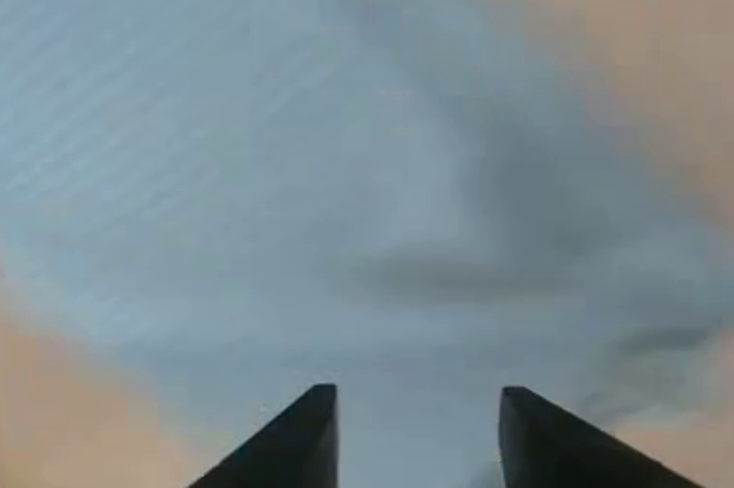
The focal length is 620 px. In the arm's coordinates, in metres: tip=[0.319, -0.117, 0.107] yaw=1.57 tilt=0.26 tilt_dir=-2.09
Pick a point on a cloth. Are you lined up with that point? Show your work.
Cloth: pixel (332, 222)
Going straight down, the gripper lands at: (477, 297)
Error right in the image: about -0.053 m
Error up in the image: about 0.026 m
Image right, in the arm's axes = (cos(yaw), sin(yaw)) = (cos(1.57), sin(1.57)) = (0.001, 1.000)
Image up, in the arm's axes = (-sin(yaw), cos(yaw)) = (-1.000, 0.001)
Move = error right * image right + error up * image up = -0.053 * (0.001, 1.000) + 0.026 * (-1.000, 0.001) = (-0.026, -0.053) m
Target = tip + move = (0.319, -0.117) + (-0.026, -0.053) = (0.293, -0.170) m
Length of the move = sqrt((-0.026)^2 + (-0.053)^2) = 0.059 m
Lined up (within 0.02 m)? 0.059 >= 0.02, so no
